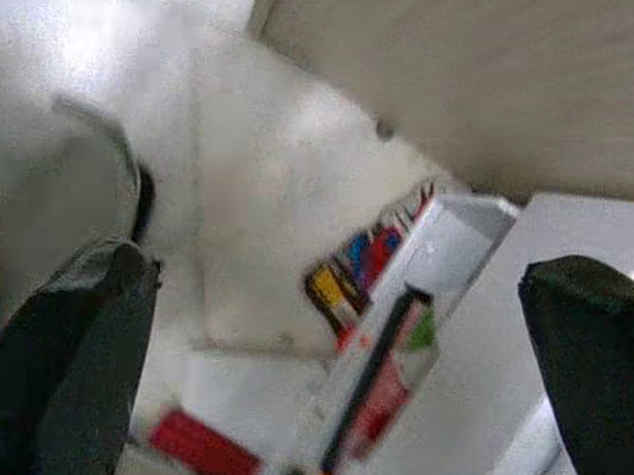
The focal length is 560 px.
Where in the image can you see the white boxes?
(448, 332)

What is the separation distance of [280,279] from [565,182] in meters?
0.326

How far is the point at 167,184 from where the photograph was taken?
590mm

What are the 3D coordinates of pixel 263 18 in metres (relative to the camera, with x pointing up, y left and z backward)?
(0.206, 0.051, -0.533)

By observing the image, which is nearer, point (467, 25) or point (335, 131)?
point (467, 25)

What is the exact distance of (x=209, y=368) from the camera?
57.2 cm

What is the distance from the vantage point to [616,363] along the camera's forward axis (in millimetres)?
76

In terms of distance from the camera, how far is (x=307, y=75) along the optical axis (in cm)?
60.7

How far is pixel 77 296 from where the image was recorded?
73 millimetres

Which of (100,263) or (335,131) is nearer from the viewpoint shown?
(100,263)

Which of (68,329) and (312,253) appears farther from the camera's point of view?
(312,253)

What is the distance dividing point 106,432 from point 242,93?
560mm

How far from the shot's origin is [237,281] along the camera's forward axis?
624 mm

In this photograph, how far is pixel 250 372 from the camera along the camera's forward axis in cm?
57.9

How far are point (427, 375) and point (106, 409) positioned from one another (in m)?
0.391

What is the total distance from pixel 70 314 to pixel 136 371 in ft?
0.080

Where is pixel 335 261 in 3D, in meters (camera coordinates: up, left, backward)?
(-0.027, -0.020, -0.623)

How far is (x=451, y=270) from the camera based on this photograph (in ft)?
1.918
